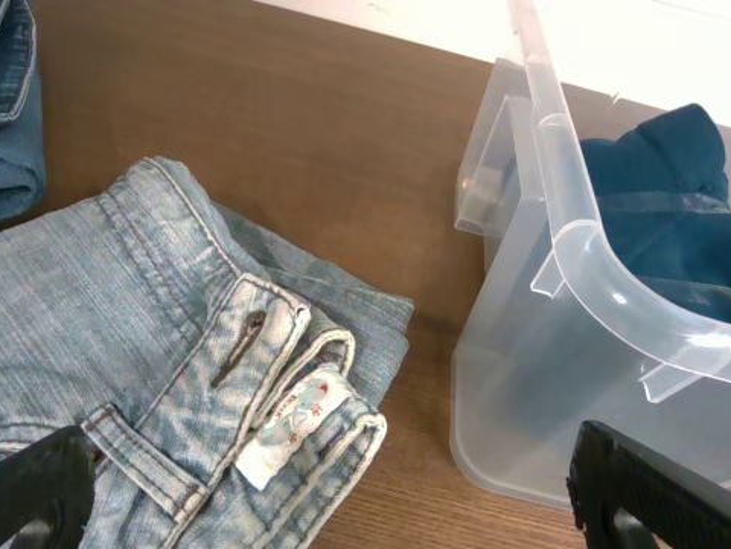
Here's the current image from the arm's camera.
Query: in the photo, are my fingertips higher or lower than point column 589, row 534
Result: Higher.
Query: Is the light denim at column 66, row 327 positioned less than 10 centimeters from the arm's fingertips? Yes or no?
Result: No.
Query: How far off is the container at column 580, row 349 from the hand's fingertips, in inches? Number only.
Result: 3.6
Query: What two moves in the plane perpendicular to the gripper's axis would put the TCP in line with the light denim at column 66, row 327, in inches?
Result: 4.1 to the left / 1.2 down
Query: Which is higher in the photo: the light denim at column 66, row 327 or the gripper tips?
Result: The light denim at column 66, row 327.
